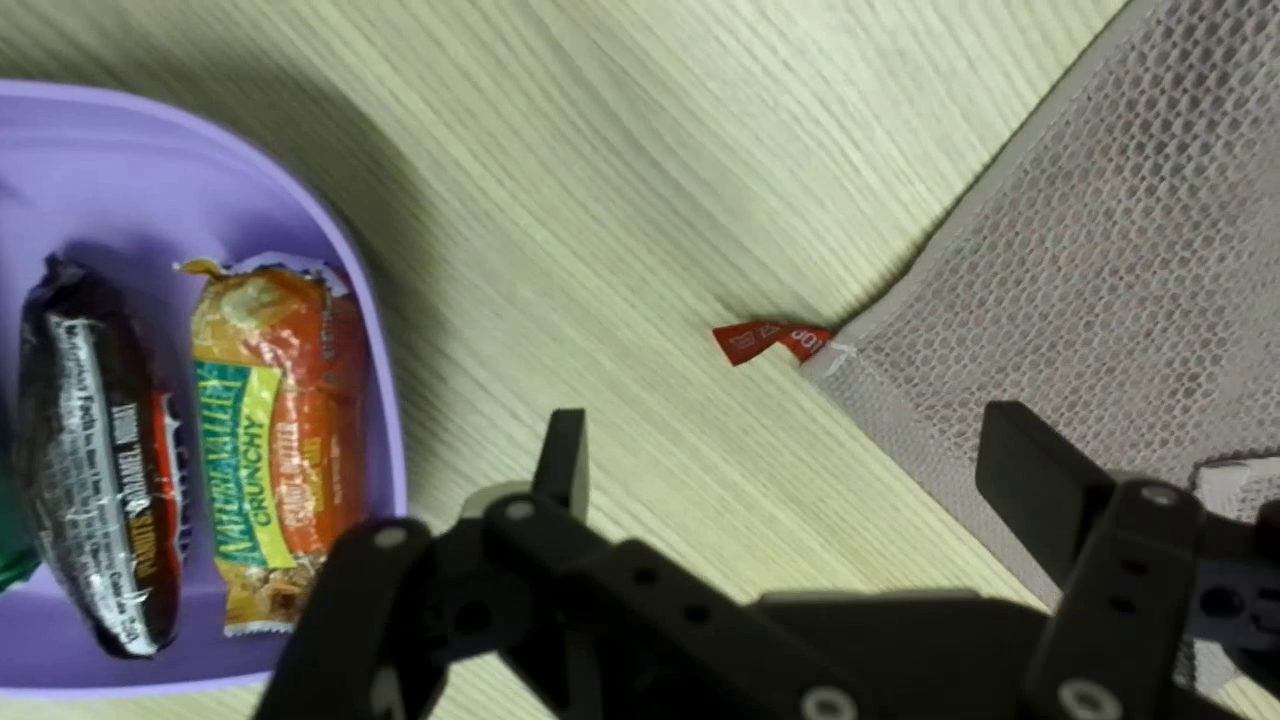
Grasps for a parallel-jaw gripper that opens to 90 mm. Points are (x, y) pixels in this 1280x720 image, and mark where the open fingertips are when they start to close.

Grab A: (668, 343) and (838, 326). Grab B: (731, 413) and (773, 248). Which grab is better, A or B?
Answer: B

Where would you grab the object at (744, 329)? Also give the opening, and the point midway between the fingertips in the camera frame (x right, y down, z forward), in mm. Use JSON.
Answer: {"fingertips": [[748, 379], [763, 290]], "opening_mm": 31, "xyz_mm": [35, -5, 231]}

